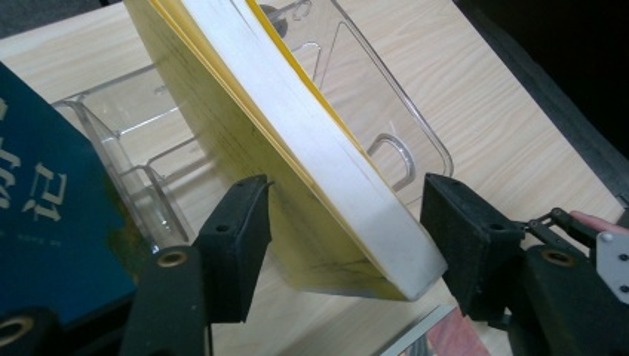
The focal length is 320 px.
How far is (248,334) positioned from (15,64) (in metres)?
0.325

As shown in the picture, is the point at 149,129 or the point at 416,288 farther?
the point at 149,129

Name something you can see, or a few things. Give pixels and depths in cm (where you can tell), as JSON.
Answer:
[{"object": "thin yellow-covered book", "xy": [297, 149], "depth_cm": 8.9}, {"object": "clear plastic divided rack", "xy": [386, 111]}]

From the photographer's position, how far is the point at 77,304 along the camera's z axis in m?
0.149

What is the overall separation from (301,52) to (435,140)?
122mm

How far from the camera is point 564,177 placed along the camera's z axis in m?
0.383

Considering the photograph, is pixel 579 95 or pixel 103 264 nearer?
pixel 103 264

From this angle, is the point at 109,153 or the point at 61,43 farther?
the point at 61,43

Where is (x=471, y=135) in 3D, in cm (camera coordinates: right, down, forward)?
(18.2, -5.0, 37.4)

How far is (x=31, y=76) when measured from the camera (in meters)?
0.296

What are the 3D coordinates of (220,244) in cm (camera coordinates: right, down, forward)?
(-2.1, 1.4, 7.1)

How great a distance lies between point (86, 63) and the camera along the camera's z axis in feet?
1.018

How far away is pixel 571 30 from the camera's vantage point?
3.263ft

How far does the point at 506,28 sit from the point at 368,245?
4.620 feet

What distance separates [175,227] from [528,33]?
1.322 meters

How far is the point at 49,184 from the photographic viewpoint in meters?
0.140

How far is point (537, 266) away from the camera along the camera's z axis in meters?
0.064

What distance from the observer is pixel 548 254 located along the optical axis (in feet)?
0.221
